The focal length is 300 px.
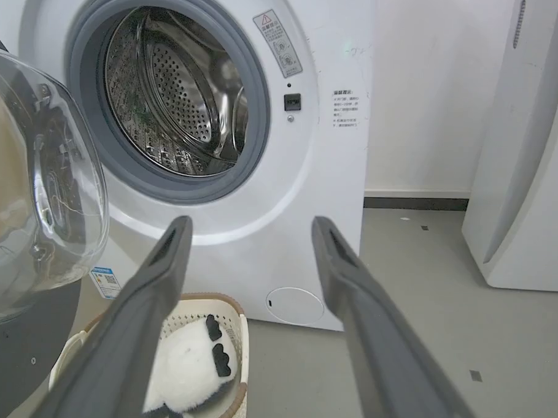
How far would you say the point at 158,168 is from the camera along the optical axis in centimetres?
58.9

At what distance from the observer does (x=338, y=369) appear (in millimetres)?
587

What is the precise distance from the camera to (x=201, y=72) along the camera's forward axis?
2.514ft

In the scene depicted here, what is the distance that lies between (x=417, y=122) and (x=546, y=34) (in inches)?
15.75

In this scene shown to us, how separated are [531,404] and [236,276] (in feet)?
1.772

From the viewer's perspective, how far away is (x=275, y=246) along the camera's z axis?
0.527m

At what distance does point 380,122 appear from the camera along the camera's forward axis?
90.5cm

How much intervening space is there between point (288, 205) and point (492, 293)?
0.559 meters

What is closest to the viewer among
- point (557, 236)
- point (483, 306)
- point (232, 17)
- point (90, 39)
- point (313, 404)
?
point (232, 17)

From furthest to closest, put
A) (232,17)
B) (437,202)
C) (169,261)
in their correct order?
1. (437,202)
2. (232,17)
3. (169,261)

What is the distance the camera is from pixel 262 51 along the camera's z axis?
38.0 cm

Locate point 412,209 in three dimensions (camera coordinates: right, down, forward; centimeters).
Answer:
(42.9, 0.2, 102.2)

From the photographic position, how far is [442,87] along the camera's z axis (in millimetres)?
827

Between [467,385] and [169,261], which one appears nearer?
[169,261]

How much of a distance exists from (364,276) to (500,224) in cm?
72.9

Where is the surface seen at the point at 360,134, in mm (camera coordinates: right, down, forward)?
(103, -96, 398)

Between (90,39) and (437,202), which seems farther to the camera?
(437,202)

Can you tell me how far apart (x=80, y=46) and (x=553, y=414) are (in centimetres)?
93.7

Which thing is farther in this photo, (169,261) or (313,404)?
(313,404)

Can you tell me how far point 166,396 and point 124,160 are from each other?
41.7 cm

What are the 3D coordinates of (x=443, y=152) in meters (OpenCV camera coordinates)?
(0.469, -0.162, 0.910)

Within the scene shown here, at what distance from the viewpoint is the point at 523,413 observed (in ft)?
1.658

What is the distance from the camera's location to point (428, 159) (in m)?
0.930
